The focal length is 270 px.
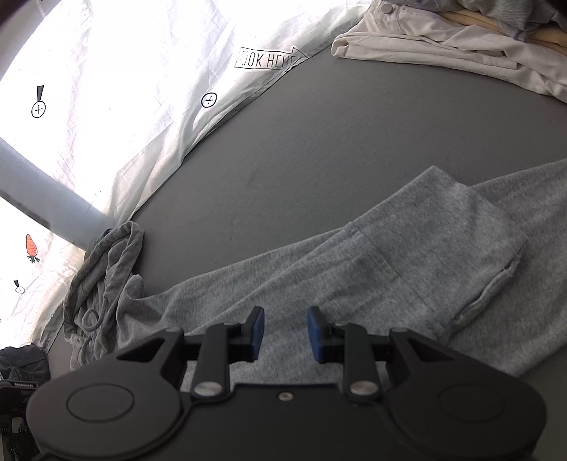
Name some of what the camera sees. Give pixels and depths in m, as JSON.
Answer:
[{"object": "sheet", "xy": [140, 88], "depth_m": 0.326}, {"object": "trousers", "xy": [444, 45], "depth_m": 0.208}, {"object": "hoodie", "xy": [354, 256], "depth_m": 0.171}, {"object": "grey table", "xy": [319, 141], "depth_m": 0.256}]

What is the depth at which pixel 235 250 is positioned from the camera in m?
0.237

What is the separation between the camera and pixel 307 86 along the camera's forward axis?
33.2 centimetres

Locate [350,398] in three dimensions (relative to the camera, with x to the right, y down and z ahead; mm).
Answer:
(15, 37, 49)

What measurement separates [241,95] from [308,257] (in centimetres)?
32.7

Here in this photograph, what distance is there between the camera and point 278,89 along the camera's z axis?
1.215 ft

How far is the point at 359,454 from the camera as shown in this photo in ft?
0.108

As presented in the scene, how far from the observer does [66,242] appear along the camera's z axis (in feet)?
1.234

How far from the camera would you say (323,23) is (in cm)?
37.5

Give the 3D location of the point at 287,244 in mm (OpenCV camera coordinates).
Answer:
(3, 11, 209)

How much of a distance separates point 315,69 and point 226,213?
26.6 centimetres

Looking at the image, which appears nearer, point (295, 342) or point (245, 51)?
point (295, 342)

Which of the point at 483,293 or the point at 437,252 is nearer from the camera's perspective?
the point at 483,293

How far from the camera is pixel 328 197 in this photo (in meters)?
0.213

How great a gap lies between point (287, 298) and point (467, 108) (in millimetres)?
233

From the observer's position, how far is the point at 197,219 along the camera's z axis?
0.973 feet

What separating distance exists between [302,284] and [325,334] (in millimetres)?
87

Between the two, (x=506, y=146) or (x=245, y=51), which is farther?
(x=245, y=51)
